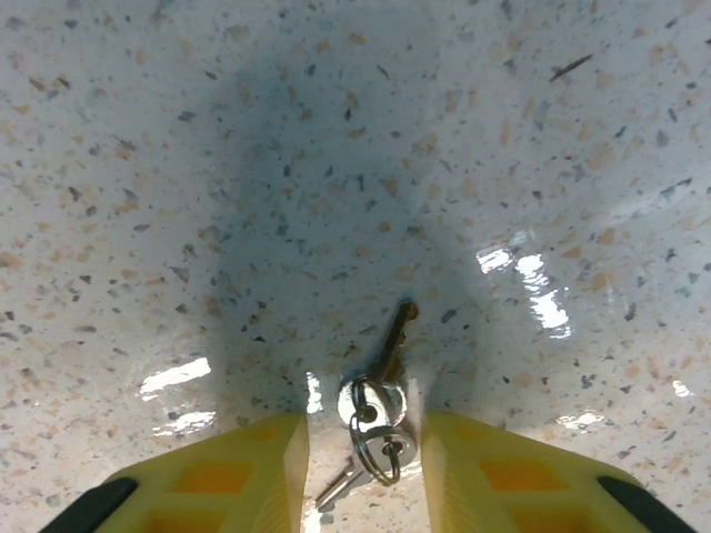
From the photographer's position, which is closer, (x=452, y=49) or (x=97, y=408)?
(x=452, y=49)

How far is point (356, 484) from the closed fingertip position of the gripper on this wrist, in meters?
0.015

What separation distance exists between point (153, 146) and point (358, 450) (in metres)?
0.070

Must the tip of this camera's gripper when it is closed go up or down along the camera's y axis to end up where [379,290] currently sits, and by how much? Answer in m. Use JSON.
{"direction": "up", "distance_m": 0.031}

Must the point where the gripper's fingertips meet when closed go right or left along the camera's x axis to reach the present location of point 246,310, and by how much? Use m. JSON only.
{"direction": "left", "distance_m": 0.022}

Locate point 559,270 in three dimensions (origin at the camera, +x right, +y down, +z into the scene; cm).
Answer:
(3.8, 0.0, 8.1)

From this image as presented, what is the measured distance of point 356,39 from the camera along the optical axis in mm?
66

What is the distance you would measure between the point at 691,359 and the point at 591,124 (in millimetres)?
56

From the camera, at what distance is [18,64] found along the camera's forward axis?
0.065 metres

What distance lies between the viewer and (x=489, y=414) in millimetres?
93

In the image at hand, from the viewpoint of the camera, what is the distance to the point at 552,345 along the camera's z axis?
0.286 feet

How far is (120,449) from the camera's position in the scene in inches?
3.63

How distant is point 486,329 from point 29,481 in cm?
10.4

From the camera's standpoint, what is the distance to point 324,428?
0.092m

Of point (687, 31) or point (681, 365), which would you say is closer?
point (687, 31)

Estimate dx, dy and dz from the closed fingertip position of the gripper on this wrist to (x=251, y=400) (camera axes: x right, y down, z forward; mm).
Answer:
(-23, -8, -4)

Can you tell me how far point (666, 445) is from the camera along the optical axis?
0.322 feet

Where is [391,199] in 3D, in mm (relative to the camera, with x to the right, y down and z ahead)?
(6, -12, 75)

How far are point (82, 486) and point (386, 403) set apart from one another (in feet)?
0.232

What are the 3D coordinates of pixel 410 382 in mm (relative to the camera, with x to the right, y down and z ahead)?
(11, 23, 89)

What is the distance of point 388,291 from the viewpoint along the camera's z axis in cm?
8.1

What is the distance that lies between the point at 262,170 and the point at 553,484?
0.066 metres

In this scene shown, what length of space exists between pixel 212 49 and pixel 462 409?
8.1 centimetres

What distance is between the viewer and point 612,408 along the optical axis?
3.68 inches
